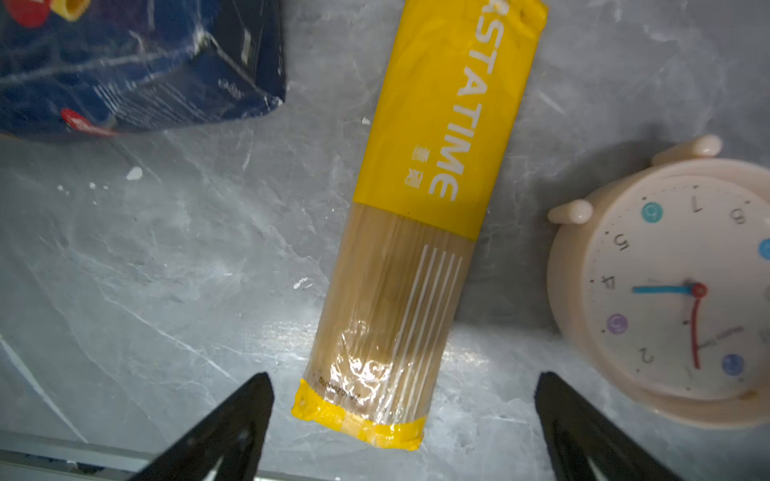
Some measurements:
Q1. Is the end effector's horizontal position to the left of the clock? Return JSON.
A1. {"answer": true}

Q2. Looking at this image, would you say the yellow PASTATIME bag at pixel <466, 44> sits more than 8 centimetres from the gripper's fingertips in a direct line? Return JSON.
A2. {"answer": true}

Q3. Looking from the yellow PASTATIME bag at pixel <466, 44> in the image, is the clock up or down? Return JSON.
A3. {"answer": "down"}

